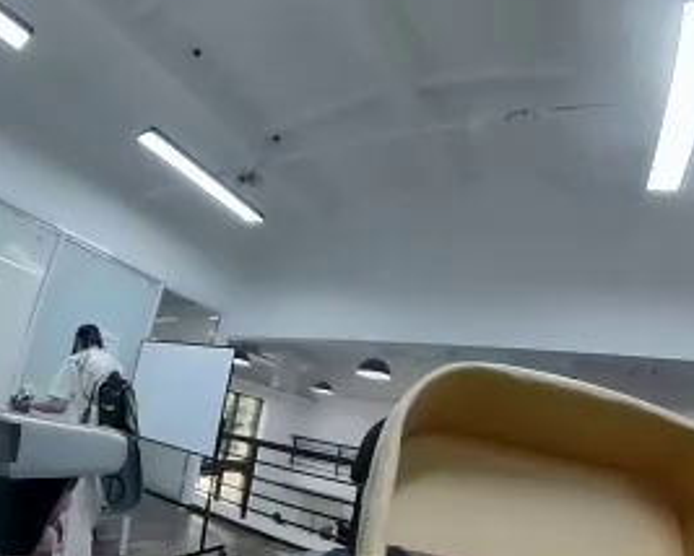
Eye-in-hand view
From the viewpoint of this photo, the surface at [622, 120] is 267.3 cm away.
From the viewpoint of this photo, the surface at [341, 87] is 322.2 cm away.
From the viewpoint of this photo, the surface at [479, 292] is 359.4 cm away.
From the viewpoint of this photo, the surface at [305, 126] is 370.7 cm away.
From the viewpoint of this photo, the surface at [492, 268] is 363.2 cm away.
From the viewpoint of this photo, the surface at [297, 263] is 474.5 cm away.
